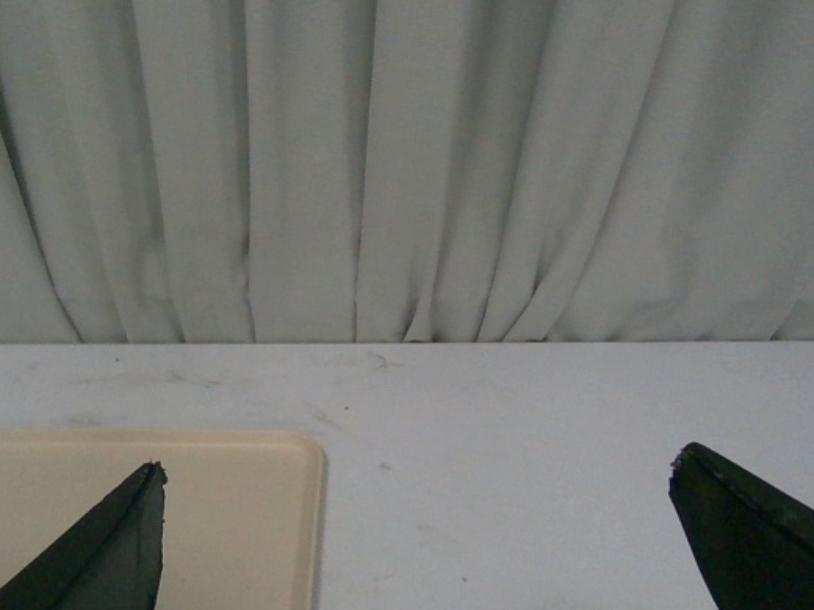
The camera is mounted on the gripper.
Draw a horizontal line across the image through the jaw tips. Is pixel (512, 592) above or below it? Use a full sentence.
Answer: Pixel (512, 592) appears below the jaw tips in the image.
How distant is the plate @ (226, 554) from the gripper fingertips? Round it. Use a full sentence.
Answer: The distance from the fingertips to the plate @ (226, 554) is 34 cm.
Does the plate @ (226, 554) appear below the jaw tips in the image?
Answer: Yes.
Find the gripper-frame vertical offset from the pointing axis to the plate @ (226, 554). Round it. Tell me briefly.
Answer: Shift 26 cm down.
